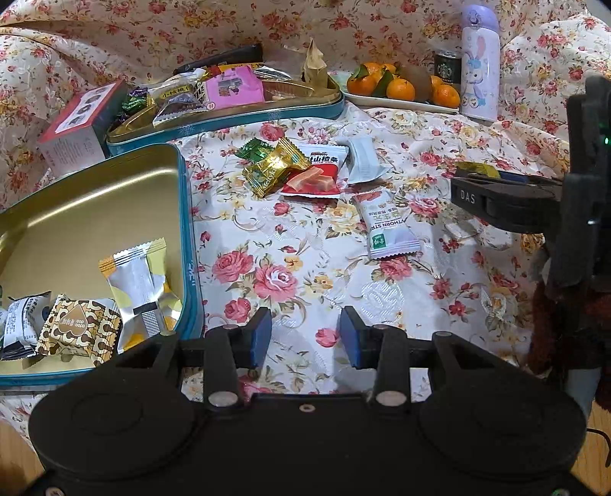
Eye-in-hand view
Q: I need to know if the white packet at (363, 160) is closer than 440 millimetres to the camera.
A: yes
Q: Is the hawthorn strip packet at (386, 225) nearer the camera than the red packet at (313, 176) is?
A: yes
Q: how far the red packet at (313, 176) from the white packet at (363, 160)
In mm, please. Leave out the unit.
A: 44
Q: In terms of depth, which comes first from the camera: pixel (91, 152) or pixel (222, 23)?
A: pixel (91, 152)
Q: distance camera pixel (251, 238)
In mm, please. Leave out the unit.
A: 205
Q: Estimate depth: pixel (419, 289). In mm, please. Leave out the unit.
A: 177
